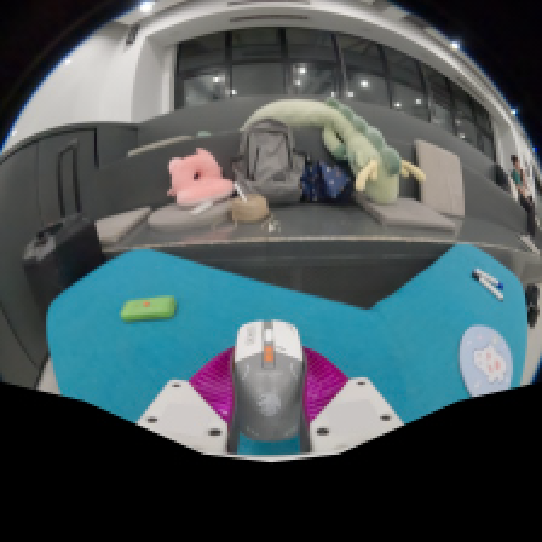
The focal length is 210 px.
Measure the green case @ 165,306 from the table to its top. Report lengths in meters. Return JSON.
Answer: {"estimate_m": 0.024}
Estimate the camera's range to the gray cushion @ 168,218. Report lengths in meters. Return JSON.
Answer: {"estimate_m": 0.782}
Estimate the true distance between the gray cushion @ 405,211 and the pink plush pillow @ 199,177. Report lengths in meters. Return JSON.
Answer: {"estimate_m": 1.022}
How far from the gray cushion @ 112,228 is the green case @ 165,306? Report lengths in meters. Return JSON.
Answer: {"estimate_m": 0.762}
